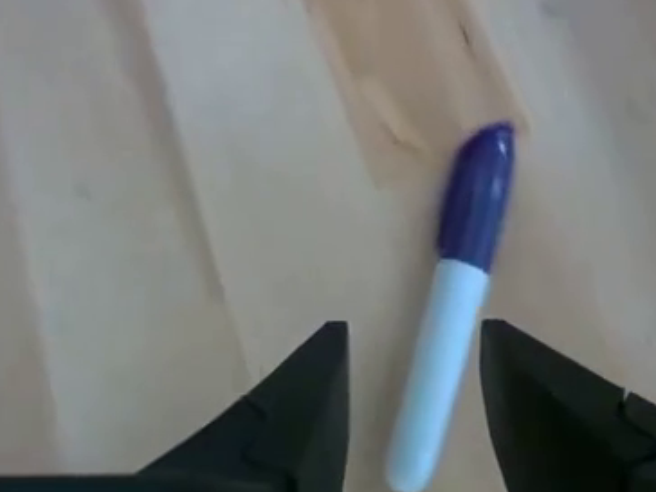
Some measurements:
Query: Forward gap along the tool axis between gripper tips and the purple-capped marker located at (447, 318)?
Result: 0.025 meters
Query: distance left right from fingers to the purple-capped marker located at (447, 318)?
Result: right 0.007 meters
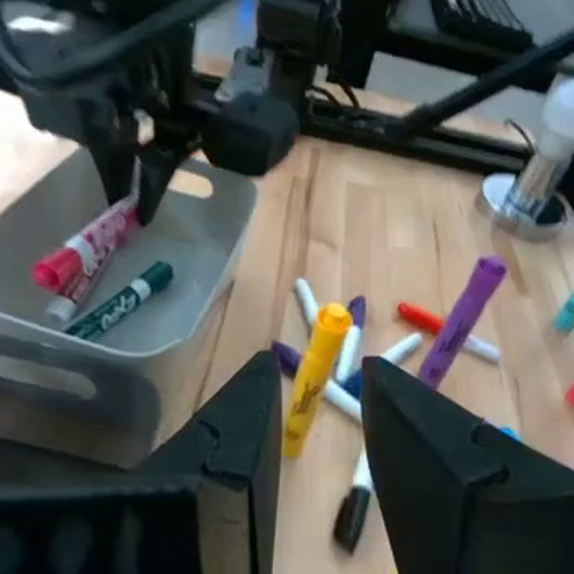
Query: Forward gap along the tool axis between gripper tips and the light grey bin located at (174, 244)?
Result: 0.336 meters
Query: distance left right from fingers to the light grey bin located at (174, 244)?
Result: left 0.100 meters
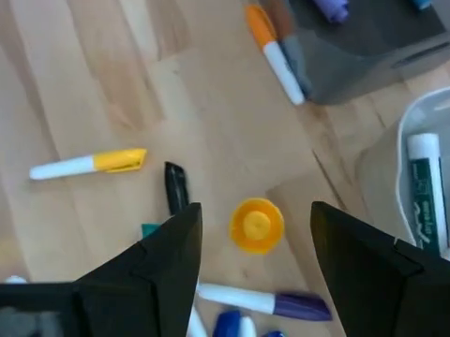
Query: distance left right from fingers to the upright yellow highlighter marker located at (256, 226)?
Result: left 0.003 meters
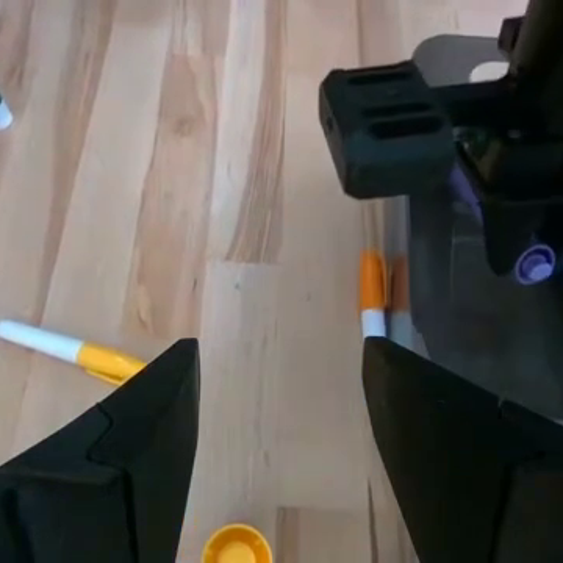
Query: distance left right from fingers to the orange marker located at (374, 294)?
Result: right 0.060 meters
